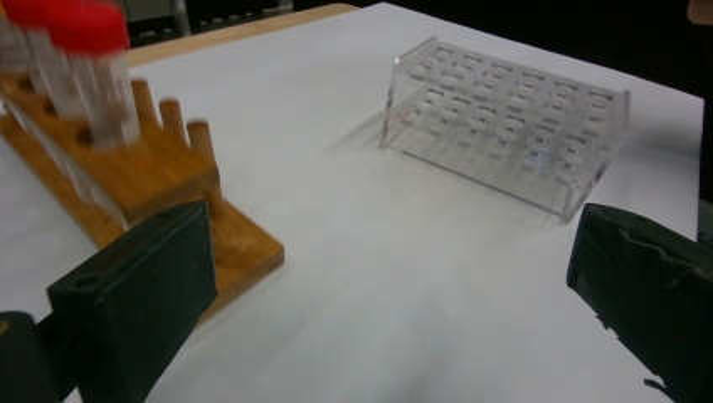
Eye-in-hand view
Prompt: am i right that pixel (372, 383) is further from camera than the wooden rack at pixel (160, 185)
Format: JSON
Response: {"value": true}

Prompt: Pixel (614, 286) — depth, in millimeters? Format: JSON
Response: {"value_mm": 72}

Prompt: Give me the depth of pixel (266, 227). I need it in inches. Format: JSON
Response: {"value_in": 9.0}

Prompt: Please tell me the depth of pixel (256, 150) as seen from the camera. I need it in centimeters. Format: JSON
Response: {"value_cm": 28.9}

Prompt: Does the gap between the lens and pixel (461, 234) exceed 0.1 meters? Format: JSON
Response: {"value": true}

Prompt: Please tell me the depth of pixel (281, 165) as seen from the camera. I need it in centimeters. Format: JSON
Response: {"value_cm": 27.8}

